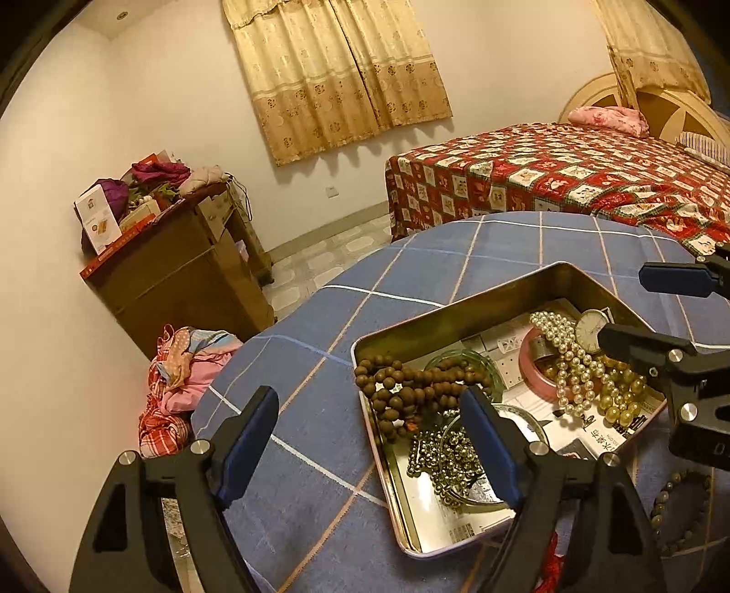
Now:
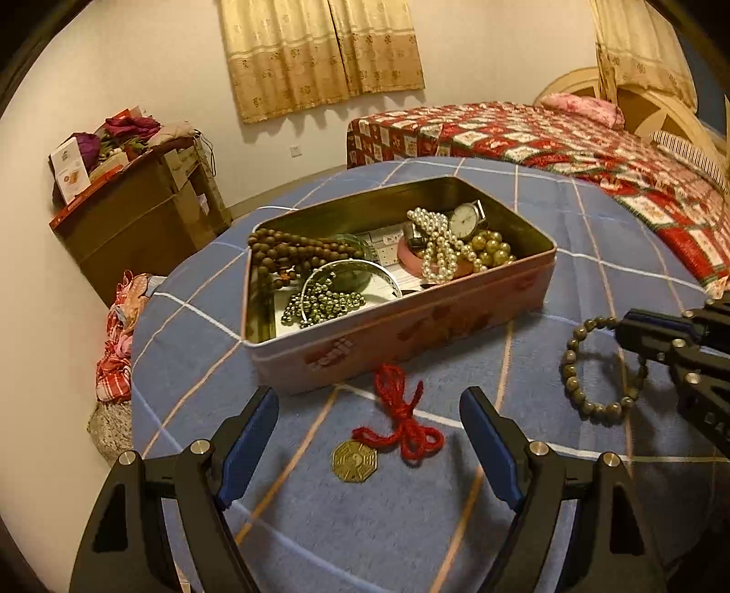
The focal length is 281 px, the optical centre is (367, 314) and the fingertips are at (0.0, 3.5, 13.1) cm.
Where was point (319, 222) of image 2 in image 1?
[426, 331]
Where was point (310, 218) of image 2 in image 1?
[417, 328]
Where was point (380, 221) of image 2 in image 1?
[490, 320]
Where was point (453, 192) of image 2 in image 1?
[565, 278]
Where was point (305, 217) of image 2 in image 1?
[410, 329]
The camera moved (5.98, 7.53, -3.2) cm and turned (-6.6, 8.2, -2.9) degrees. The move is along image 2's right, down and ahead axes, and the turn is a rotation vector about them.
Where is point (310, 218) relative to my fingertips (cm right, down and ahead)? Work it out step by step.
Same point in image 1: (417, 328)
Lens distortion: too large to triangulate
Depth ~ 24.2 cm
Right of the camera ~ -5.2 cm
Down from the camera ~ -8.7 cm
From the fingertips = (right, down, depth) - fingertips = (-5.2, -8.7, 24.2) - (0.0, 3.5, 13.1) = (-5.2, -12.2, 11.1) cm
Between the fingers? no
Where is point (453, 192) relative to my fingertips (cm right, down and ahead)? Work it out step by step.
Same point in image 1: (565, 278)
Lens distortion: too large to triangulate
Depth ~ 25.3 cm
Right of the camera ~ 8.5 cm
Down from the camera ~ -12.2 cm
From the fingertips = (right, down, depth) - fingertips = (8.5, -12.2, 25.3) - (0.0, 3.5, 13.1) = (8.5, -15.7, 12.2) cm
Between the fingers? no
